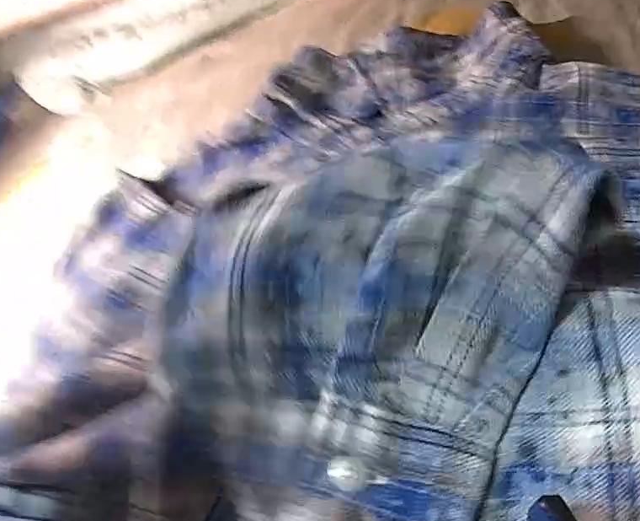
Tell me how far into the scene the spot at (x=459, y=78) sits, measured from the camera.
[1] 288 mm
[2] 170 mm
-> 1
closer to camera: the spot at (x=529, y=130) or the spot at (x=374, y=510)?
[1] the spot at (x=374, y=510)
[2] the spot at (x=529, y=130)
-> 1
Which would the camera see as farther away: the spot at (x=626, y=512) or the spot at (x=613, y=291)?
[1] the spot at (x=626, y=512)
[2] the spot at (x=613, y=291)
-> 2
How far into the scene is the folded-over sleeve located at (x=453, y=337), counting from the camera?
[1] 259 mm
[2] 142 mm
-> 2
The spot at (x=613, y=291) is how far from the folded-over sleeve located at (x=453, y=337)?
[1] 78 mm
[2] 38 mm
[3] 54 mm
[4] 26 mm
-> 3
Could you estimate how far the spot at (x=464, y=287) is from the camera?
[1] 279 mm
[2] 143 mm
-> 2
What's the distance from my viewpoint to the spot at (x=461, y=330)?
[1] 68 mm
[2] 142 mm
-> 2
